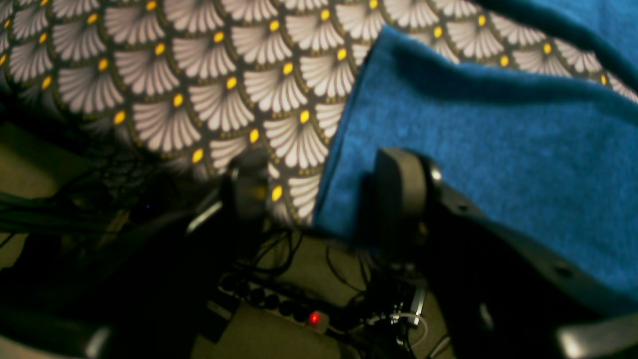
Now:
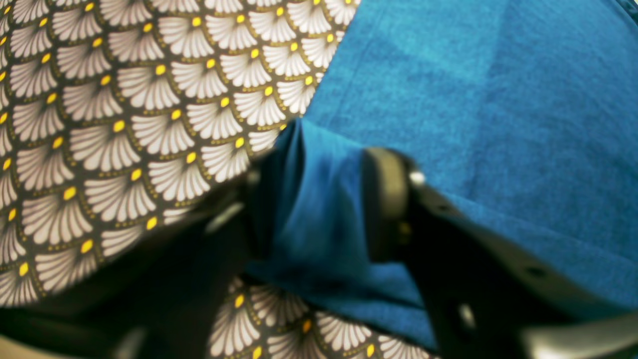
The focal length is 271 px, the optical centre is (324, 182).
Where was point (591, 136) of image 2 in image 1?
out of view
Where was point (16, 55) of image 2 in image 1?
out of view
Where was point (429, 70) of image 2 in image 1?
out of view
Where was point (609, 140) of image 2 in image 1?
out of view
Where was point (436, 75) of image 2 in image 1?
out of view
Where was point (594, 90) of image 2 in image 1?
out of view
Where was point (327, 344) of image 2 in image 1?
[501, 38]
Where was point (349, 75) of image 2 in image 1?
out of view
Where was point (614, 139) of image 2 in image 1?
out of view
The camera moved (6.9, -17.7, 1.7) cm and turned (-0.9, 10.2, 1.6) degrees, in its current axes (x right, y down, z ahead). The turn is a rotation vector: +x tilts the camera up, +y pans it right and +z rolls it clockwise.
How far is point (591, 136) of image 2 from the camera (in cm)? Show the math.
Match in image 1: out of view, so can't triangulate
Estimated depth ≈ 24.3 cm
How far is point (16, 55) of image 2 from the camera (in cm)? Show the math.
Match in image 1: out of view, so can't triangulate
Estimated depth ≈ 14.2 cm
